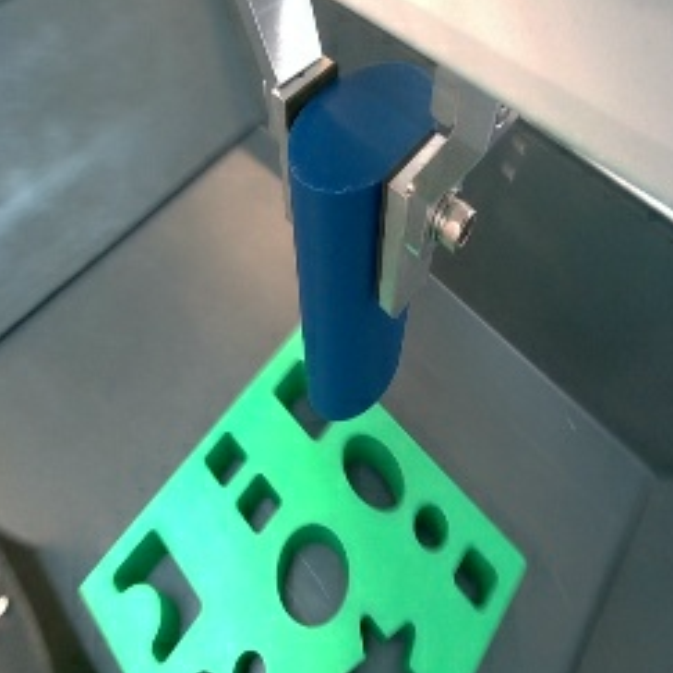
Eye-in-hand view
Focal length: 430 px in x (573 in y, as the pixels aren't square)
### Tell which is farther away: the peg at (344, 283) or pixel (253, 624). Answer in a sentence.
Given the peg at (344, 283) and pixel (253, 624), the farther one from the lens is pixel (253, 624).

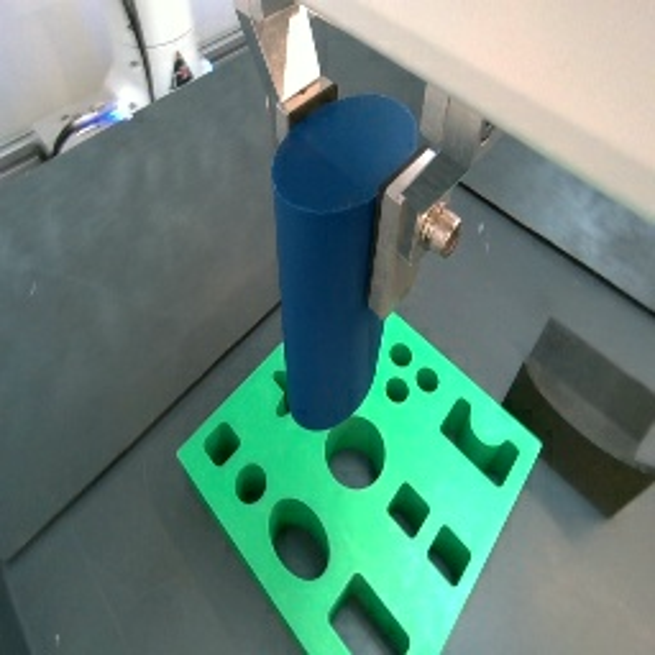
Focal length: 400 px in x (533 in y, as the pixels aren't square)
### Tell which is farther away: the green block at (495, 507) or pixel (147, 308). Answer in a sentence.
Given the green block at (495, 507) and pixel (147, 308), the farther one from the lens is pixel (147, 308).

